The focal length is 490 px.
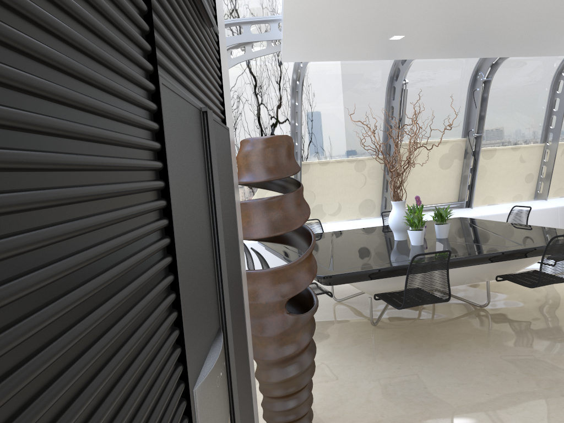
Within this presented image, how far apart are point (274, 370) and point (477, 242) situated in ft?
9.75

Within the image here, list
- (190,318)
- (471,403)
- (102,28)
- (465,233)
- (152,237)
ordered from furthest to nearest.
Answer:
(465,233)
(471,403)
(190,318)
(152,237)
(102,28)

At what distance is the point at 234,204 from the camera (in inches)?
71.4

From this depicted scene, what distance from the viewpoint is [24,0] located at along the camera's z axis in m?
0.38

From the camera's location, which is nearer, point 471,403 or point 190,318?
point 190,318

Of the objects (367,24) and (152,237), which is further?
(367,24)

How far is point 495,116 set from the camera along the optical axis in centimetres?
822

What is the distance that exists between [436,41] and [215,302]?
4992 millimetres

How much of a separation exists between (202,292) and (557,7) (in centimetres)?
478

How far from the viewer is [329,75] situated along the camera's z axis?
23.4 ft

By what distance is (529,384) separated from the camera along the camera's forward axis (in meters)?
3.43

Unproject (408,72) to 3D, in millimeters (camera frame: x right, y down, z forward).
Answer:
(1928, -2113, 7450)

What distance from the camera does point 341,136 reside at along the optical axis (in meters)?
7.60

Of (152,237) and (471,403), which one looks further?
(471,403)

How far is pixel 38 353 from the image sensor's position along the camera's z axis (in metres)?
0.37

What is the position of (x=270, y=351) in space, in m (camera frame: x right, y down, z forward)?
(-0.06, 0.79, 2.77)

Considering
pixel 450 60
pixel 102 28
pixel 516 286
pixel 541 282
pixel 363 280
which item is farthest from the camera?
pixel 450 60

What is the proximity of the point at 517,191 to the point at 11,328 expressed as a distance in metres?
9.58

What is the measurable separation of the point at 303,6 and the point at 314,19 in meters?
0.36

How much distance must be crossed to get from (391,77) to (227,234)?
651 cm

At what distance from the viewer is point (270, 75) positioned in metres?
6.90

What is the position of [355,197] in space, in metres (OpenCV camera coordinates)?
(1.20, -0.23, 7.96)

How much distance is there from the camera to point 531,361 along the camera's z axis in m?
3.81
